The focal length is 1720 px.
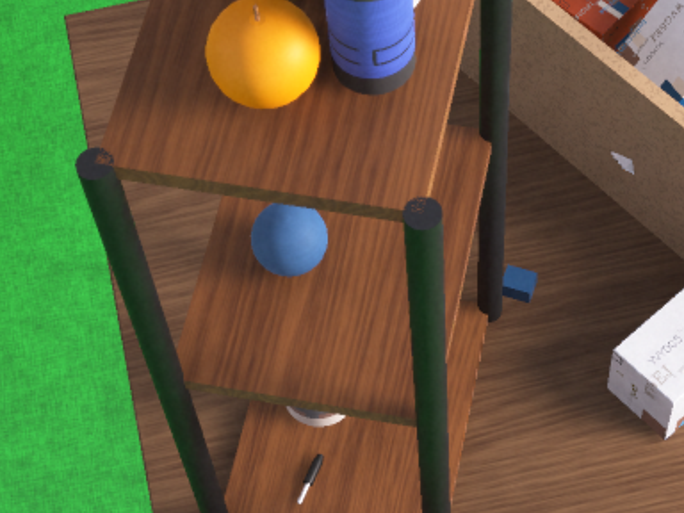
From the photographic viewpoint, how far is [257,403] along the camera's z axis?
4.582 feet

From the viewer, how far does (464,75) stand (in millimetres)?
1566

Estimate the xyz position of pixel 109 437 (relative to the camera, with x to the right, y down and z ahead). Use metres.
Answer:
(-0.316, 0.246, 2.340)

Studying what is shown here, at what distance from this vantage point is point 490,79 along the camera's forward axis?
114.2 centimetres

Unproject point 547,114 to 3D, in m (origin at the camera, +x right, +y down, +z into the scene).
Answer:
(0.179, -0.123, 1.487)

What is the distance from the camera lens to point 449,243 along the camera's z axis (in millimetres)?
1166

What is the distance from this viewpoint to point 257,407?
4.577 feet

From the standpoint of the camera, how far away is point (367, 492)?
4.431 ft

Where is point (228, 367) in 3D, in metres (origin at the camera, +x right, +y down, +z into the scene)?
(-0.074, 0.073, 1.129)

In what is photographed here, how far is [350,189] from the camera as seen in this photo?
89.1 cm

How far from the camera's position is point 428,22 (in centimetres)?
94.3

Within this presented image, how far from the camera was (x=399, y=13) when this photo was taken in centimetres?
87.1
